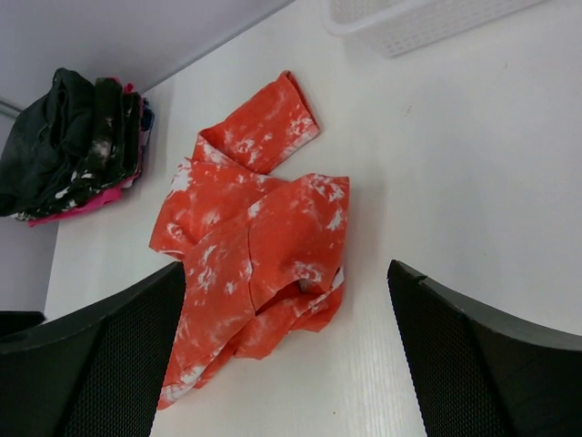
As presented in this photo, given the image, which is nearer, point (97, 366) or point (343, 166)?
point (97, 366)

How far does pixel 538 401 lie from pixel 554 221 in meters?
0.322

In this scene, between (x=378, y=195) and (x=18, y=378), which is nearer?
(x=18, y=378)

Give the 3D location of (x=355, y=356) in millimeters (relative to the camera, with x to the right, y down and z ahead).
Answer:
(71, 147, 381)

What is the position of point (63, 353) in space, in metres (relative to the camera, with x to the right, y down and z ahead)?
(-0.045, 0.027, 0.070)

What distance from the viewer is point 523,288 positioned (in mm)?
316

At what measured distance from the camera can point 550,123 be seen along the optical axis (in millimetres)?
337

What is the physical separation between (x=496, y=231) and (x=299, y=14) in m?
0.450

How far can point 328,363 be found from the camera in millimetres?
395

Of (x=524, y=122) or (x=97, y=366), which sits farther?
(x=524, y=122)

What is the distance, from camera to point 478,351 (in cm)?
7.9

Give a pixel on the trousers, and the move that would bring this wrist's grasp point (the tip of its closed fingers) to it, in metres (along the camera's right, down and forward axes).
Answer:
[259,246], offset (-0.027, 0.005, 0.195)

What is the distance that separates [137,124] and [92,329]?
2.116 ft

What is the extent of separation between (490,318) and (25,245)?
97.1 centimetres

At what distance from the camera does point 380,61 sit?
461 mm

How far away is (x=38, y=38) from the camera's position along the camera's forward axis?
67.0 centimetres

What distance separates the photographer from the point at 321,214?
1.132 ft

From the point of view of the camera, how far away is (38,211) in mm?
713
